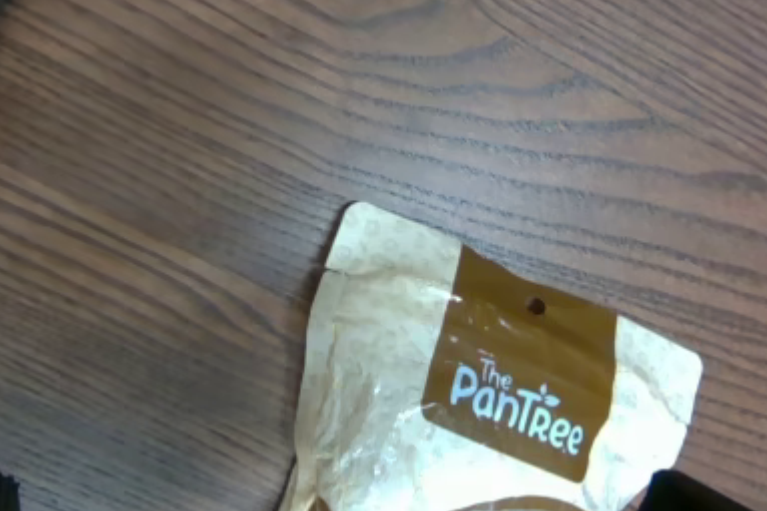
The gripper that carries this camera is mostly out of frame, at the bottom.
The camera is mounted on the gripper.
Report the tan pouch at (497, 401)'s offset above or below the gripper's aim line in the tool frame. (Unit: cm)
Down by 6.2 cm
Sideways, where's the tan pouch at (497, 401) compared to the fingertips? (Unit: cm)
Right by 6.0 cm
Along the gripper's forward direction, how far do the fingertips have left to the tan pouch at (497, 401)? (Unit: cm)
10.4 cm
